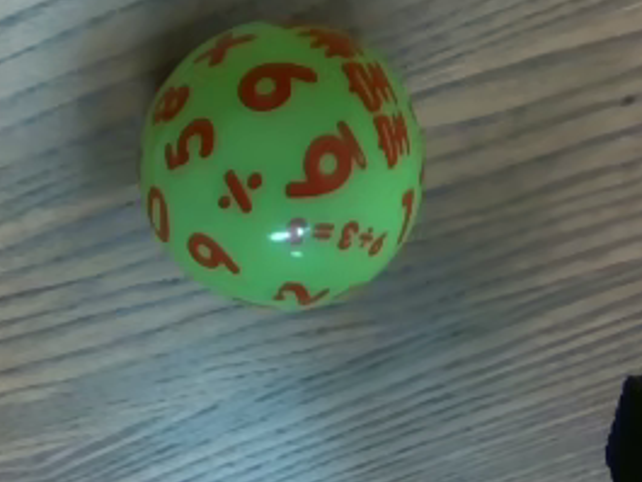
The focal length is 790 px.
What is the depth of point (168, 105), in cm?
17.0
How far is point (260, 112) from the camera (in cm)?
15.5
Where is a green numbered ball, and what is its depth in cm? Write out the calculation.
Position in the image: (284, 134)
Opposite edges: (144, 155), (419, 178)
Size in pixels = √((419 - 144)² + (178 - 155)²) = 276 px
Physical size ≈ 5.8 cm
Depth = focal length × physical size / size in pixels = 790 × 5.8 / 276 = 16.6 cm
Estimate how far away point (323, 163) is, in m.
0.152
